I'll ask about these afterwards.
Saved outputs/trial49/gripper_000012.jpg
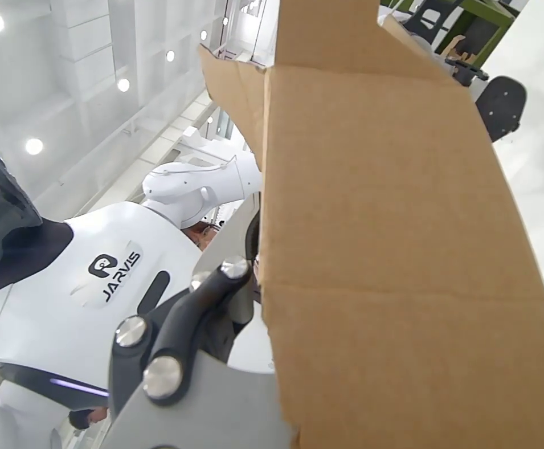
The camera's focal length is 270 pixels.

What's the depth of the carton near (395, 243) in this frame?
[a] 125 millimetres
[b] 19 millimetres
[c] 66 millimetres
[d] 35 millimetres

c

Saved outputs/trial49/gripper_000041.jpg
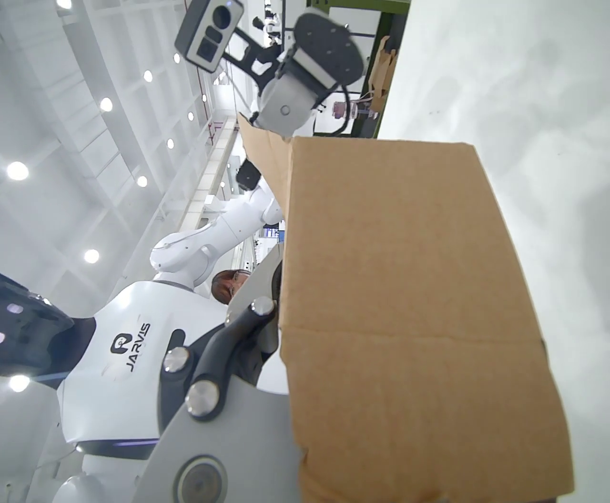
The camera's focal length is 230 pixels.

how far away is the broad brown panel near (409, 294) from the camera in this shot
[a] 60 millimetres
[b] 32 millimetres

a

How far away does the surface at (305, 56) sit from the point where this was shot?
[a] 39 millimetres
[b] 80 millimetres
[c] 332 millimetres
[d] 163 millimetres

d

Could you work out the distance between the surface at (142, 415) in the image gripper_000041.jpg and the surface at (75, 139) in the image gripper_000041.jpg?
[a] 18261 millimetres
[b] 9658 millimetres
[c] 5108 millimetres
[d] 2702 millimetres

c

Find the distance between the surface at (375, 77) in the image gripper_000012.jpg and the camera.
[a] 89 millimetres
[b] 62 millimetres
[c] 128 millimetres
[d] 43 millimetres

a

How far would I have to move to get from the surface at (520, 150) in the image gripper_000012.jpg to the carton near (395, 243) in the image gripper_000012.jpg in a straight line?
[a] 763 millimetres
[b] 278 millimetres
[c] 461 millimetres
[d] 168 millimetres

c

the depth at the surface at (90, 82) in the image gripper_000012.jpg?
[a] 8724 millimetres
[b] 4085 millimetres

b

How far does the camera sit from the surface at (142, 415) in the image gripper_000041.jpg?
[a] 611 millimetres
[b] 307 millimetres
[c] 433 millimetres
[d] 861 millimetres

b

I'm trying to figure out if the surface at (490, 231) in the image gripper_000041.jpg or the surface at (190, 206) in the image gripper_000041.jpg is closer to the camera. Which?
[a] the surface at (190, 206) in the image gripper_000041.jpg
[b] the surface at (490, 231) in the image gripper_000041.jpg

b

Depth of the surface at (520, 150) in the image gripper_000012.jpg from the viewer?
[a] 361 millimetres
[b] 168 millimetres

a

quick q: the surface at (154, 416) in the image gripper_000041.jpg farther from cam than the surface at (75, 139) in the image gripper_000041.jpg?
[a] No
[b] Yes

a

